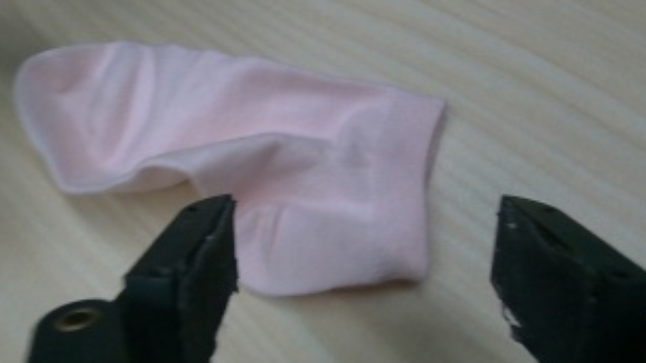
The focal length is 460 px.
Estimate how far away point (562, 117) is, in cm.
16.2
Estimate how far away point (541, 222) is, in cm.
8.3
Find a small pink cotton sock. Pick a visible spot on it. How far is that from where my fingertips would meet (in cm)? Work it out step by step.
Where the fingertips would meet: pixel (362, 224), depth ≈ 11.2 cm
Small pink cotton sock: pixel (148, 119), depth ≈ 17.9 cm
Forward = object depth - fingertip depth = 17.9 - 11.2 = 6.7 cm
Right of the fingertips ≈ -7.8 cm
Down from the fingertips ≈ -3.7 cm
Total distance = √(forward² + right² + down²) = √(6.7² + (-7.8)² + (-3.7)²) = 10.9 cm
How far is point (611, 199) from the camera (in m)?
0.15
